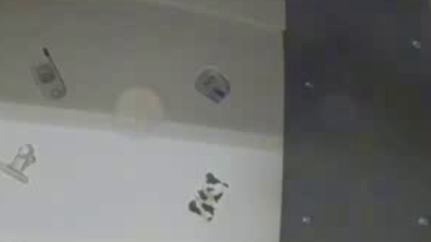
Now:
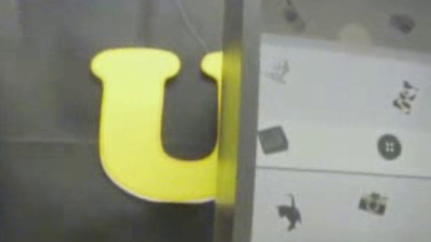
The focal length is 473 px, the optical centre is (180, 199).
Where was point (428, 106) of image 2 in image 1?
[241, 207]
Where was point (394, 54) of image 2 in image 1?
[196, 132]
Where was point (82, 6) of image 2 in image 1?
out of view
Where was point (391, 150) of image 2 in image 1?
out of view
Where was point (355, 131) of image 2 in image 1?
out of view
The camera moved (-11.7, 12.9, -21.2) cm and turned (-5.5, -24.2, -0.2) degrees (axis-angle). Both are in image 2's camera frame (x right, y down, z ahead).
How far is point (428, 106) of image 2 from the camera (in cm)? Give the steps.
Same point in image 1: (241, 207)
Lens distortion: too large to triangulate
Depth ≈ 66.4 cm
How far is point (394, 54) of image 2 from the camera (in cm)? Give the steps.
Same point in image 1: (196, 132)
Lens distortion: too large to triangulate
Depth ≈ 66.5 cm
